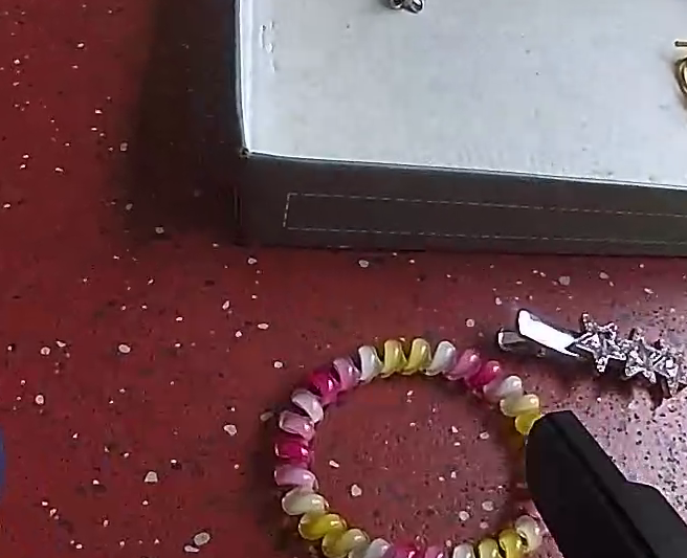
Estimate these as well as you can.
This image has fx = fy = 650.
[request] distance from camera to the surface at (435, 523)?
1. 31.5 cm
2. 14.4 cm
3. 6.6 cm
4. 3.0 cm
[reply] 2.
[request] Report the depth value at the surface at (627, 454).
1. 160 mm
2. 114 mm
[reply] 1.
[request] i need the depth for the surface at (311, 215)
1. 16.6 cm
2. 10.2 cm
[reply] 1.
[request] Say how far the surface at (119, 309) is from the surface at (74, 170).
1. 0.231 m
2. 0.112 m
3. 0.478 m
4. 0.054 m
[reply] 4.
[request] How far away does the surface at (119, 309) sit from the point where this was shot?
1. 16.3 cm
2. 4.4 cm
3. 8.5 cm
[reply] 1.
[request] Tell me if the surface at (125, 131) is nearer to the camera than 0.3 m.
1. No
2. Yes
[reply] 2.
